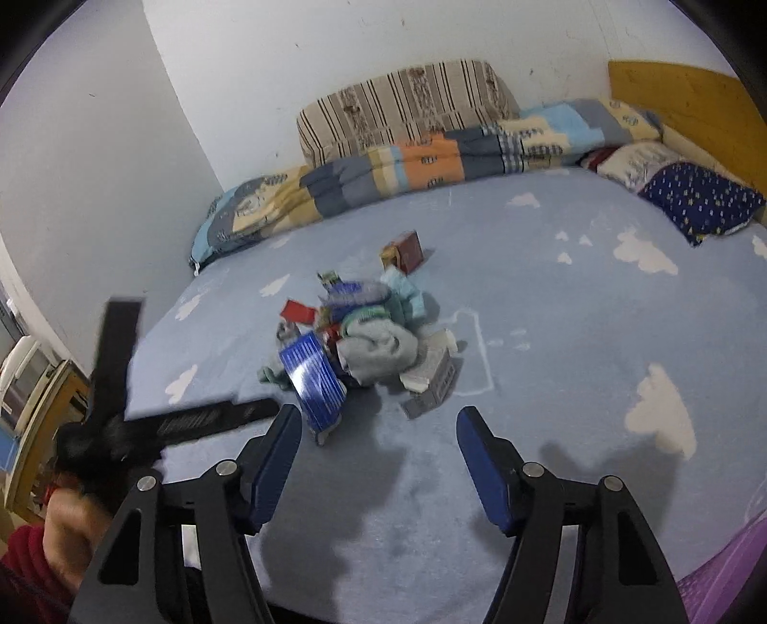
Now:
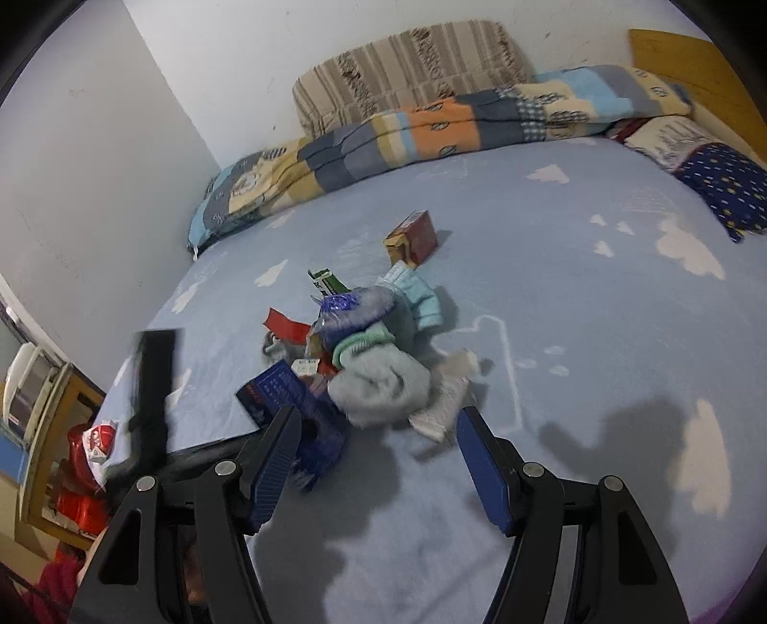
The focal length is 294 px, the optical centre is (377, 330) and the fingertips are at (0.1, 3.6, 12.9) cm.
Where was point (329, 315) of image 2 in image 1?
[337, 294]
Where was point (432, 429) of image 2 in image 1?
[419, 382]
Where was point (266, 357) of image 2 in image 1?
[280, 342]
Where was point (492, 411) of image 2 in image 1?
[467, 377]
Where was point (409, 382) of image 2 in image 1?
[403, 343]
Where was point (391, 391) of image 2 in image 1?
[389, 347]
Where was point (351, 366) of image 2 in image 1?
[357, 330]
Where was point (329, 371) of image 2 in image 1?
[335, 340]
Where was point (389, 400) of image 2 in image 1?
[387, 353]
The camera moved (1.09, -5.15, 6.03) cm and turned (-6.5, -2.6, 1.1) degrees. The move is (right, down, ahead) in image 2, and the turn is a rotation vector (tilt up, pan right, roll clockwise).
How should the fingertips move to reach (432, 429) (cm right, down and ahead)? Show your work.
In image 1: (419, 382)
Lens distortion: small
Without the rotation = (419, 382) rotated by (6.5, 2.6, -1.1) degrees = (433, 347)
Parallax in y = 347 - 429 = -82 px
Pixels from centre = 347 - 330 = 17 px
Depth = (focal length · move down - pixels from centre · move ahead) / parallax = (294 · (-5.15) - 17 · 6.03) / (-82) = (-1514.1 - 102.51) / (-82) = -1616.61 / (-82) = 19.7 cm
Right of the camera ≈ 3.8 cm
Down from the camera ≈ 6.9 cm
Offset = (right, down, depth) - fingertips = (3.8, 6.9, 19.7) - (0.1, 3.6, 12.9) = (3.7, 3.3, 6.8) cm
Would closing now pinch that exact spot? no
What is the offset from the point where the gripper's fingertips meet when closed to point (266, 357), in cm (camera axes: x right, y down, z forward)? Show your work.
In image 1: (280, 342)
Lens distortion: small
Without the rotation = (280, 342) rotated by (6.5, 2.6, -1.1) degrees = (294, 310)
Parallax in y = 310 - 357 = -47 px
Pixels from centre = 310 - 330 = -20 px
Depth = (focal length · move down - pixels from centre · move ahead) / parallax = (294 · (-5.15) - (-20) · 6.03) / (-47) = (-1514.1 - (-120.6)) / (-47) = -1393.5 / (-47) = 29.6 cm
Right of the camera ≈ -11.8 cm
Down from the camera ≈ 2.9 cm
Offset = (right, down, depth) - fingertips = (-11.8, 2.9, 29.6) - (0.1, 3.6, 12.9) = (-11.9, -0.7, 16.7) cm
Would closing now pinch that exact spot? no
